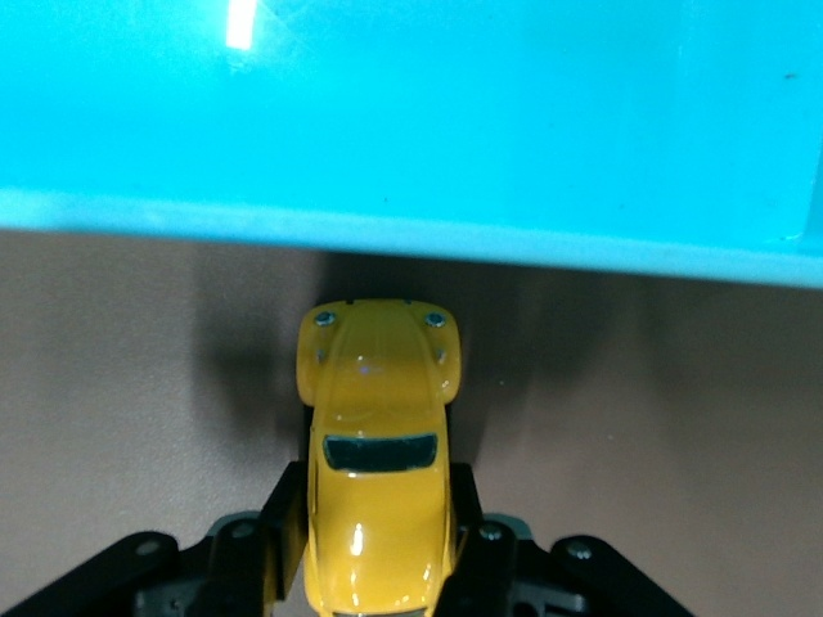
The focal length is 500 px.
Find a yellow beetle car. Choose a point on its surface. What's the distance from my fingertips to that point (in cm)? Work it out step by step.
Where the fingertips would meet: at (381, 491), depth ≈ 16.4 cm
Yellow beetle car: at (378, 360), depth ≈ 13.7 cm
Forward = object depth - fingertip depth = 13.7 - 16.4 = -2.7 cm
Right of the fingertips ≈ 0.1 cm
Down from the fingertips ≈ -4.6 cm
Straight-line distance = √(forward² + right² + down²) = √((-2.7)² + 0.1² + (-4.6)²) = 5.3 cm
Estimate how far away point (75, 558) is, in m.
0.159
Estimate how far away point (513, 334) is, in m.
0.170
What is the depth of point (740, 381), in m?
0.185
